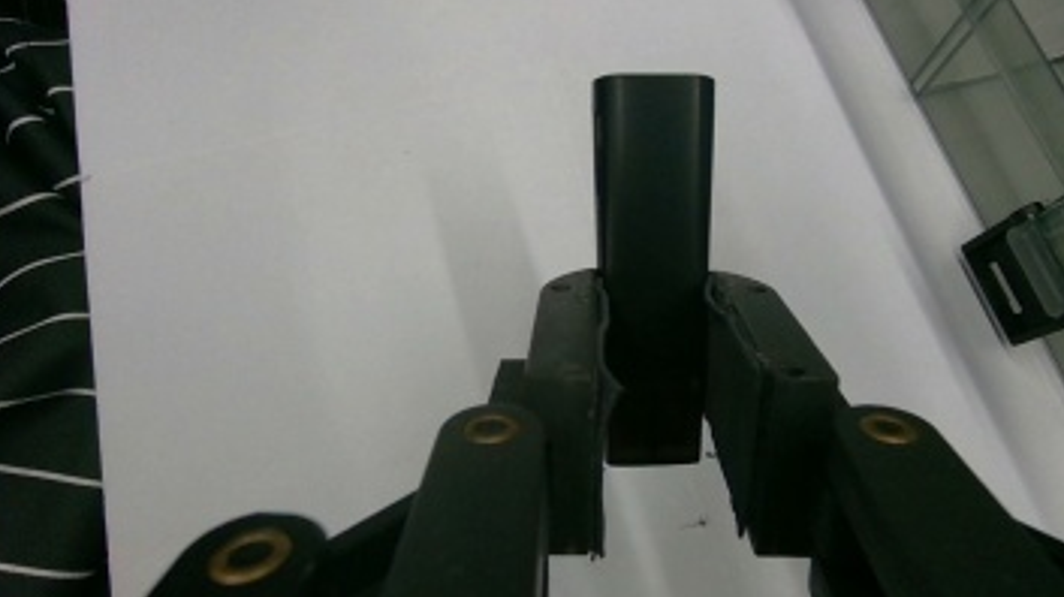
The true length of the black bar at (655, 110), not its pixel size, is 5.6cm.
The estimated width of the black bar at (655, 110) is 1.5cm.
